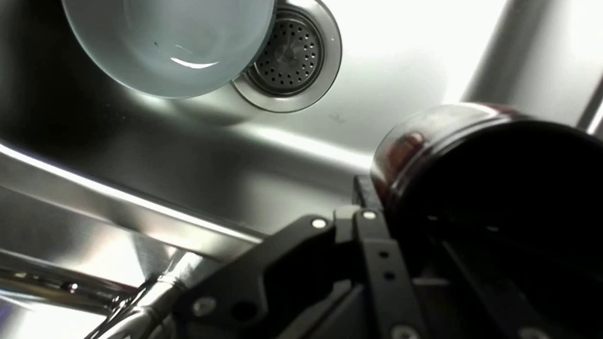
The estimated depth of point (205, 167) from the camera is 36.9 centimeters.
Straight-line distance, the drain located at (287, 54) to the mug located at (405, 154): 23.8 centimeters.
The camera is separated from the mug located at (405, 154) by 14.6 centimeters.
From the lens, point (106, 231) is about 26.0 centimeters away.
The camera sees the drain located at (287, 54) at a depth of 35.1 centimeters.
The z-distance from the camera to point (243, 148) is 37.6 centimeters.
